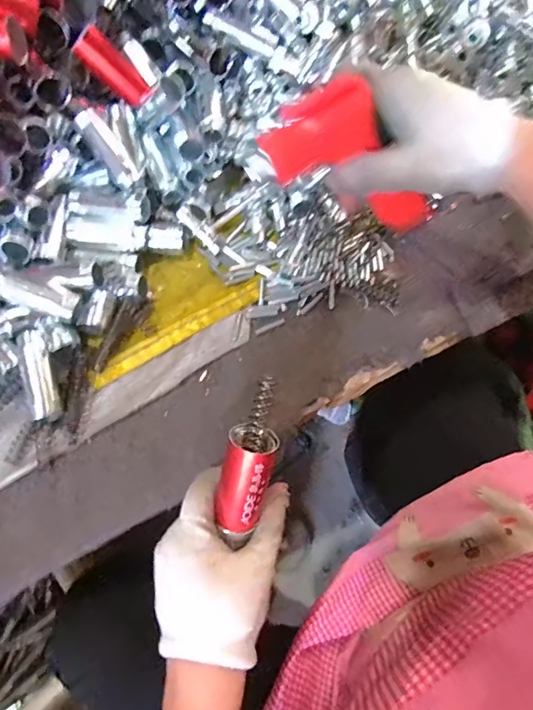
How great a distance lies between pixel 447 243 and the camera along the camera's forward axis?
1.384 feet

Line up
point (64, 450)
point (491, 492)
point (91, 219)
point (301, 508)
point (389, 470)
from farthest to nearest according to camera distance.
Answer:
point (301, 508) → point (389, 470) → point (491, 492) → point (91, 219) → point (64, 450)

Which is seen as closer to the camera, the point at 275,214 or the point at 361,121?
the point at 361,121

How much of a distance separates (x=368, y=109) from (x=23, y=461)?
0.35 meters

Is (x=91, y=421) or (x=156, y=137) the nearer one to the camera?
(x=91, y=421)

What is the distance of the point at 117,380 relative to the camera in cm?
38.6

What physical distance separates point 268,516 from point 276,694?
22.1 centimetres

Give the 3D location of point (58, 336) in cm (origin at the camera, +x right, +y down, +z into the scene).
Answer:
(-17.8, -1.6, 38.1)

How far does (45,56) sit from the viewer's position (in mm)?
381

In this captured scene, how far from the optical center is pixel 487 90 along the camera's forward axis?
1.377ft

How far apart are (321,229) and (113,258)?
0.20 metres

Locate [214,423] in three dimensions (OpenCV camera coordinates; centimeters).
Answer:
(-4.2, 5.6, 36.4)

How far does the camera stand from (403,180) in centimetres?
26.3

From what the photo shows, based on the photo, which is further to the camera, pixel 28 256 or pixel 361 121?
pixel 28 256

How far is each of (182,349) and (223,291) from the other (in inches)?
2.59

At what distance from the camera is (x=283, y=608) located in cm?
82.6

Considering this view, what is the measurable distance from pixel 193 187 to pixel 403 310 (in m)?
0.23

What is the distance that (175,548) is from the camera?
0.869 feet

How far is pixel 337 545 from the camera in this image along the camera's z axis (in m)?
0.86

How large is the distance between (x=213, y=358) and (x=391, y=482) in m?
0.39

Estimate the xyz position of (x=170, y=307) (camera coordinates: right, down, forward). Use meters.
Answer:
(-0.087, -0.043, 0.404)

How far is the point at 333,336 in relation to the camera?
39.4cm

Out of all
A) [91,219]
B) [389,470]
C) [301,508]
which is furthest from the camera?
[301,508]
